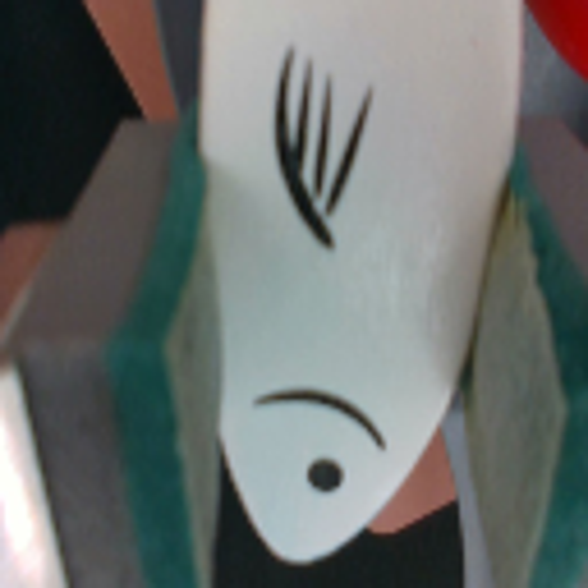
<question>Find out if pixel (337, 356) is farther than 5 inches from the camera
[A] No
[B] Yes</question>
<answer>[A] No</answer>
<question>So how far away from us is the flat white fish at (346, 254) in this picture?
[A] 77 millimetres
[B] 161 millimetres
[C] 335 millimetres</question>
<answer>[A] 77 millimetres</answer>
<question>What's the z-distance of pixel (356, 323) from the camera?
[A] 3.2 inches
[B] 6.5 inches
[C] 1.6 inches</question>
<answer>[A] 3.2 inches</answer>
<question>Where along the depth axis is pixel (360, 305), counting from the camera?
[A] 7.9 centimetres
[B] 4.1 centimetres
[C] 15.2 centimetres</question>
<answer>[A] 7.9 centimetres</answer>
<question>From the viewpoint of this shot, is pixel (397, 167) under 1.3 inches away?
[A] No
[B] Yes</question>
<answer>[A] No</answer>
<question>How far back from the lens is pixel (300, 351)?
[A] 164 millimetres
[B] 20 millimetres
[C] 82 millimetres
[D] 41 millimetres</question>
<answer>[C] 82 millimetres</answer>
